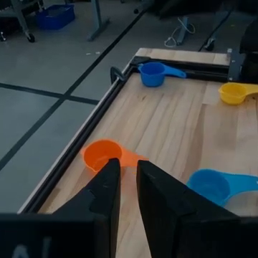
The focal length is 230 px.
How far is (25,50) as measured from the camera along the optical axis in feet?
10.478

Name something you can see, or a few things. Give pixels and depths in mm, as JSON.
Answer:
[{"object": "black frame rail", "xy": [82, 135], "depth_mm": 594}]

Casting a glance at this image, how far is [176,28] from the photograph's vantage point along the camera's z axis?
10.797ft

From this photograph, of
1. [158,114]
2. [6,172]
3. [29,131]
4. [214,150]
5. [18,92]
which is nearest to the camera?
[214,150]

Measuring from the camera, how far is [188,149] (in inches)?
21.49

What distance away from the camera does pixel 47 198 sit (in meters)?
0.473

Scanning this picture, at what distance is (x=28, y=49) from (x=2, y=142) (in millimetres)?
1904

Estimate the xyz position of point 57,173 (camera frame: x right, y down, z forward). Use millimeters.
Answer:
(-161, 100, 507)

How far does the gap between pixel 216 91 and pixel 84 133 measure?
0.407 m

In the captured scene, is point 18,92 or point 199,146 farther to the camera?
point 18,92

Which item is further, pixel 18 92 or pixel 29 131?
pixel 18 92

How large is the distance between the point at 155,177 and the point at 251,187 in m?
0.409

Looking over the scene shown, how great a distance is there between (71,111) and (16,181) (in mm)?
783

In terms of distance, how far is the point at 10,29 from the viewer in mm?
3748

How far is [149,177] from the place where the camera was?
0.085 meters

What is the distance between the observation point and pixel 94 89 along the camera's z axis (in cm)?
230.4

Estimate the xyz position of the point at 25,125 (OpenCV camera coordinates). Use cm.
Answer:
(-90.1, -3.5, 196.4)

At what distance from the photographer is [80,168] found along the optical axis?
1.721ft
